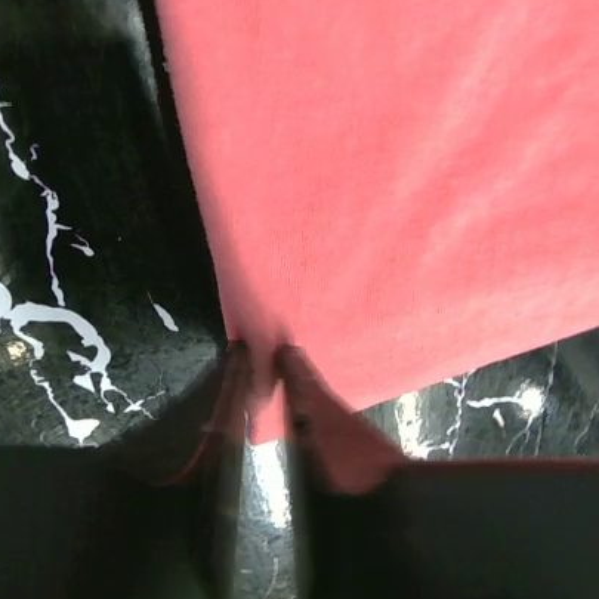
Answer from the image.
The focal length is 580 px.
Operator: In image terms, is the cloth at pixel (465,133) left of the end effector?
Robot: nope
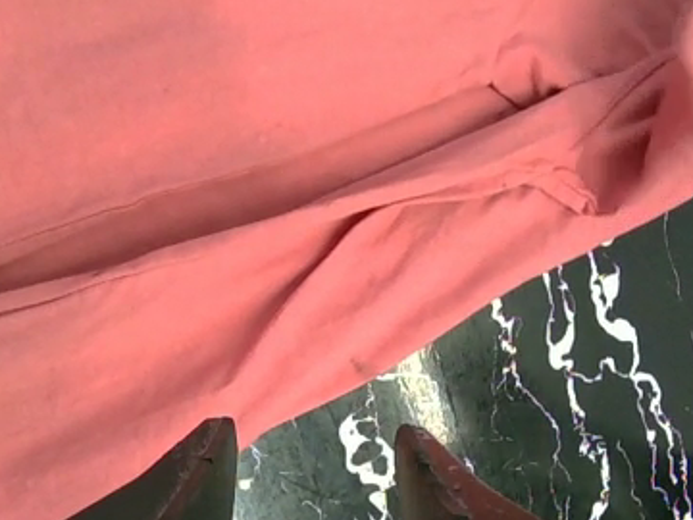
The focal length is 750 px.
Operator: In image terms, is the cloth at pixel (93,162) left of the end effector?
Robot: yep
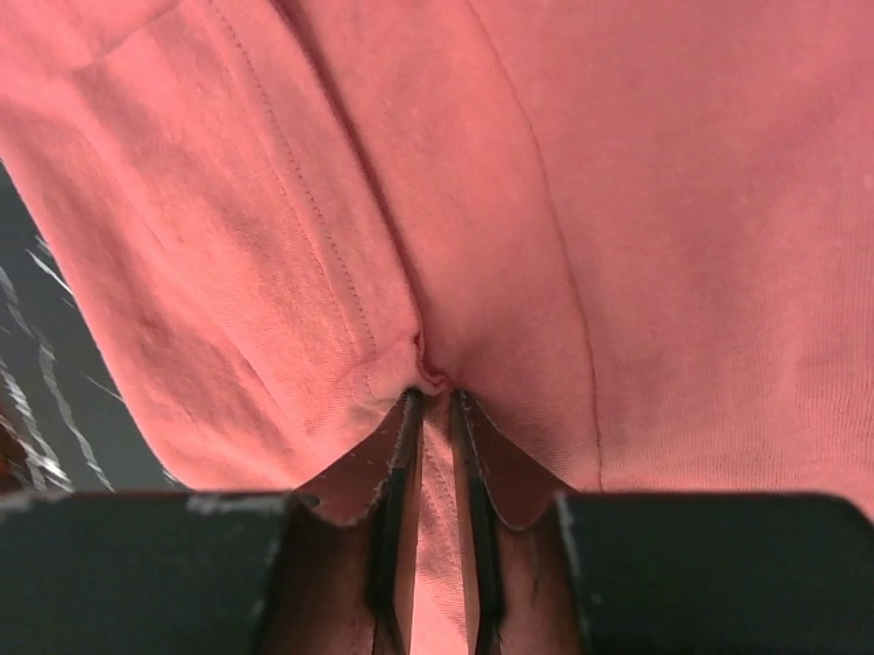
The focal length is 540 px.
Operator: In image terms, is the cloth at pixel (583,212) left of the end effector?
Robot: nope
